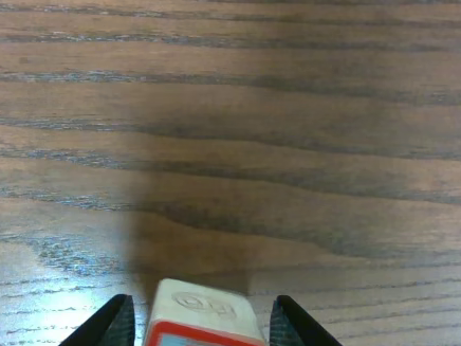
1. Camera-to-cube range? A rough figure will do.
3 in
